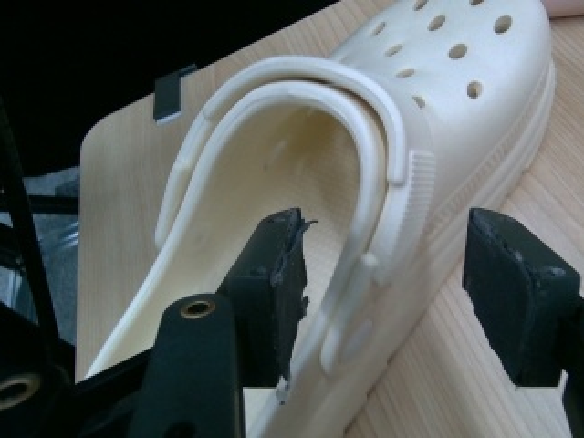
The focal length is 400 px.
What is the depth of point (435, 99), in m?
0.13
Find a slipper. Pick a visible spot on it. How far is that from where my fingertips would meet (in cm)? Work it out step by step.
Where the fingertips would meet: at (384, 241), depth ≈ 11.2 cm
Slipper: at (382, 135), depth ≈ 10.1 cm
Ahead = object depth − fingertip depth = 10.1 − 11.2 = -1.1 cm
Right of the fingertips ≈ -0.1 cm
Down from the fingertips ≈ -2.8 cm
Distance = √(ahead² + right² + down²) = √((-1.1)² + (-0.1)² + (-2.8)²) = 3.0 cm
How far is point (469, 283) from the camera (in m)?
0.10
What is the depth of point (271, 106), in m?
0.12
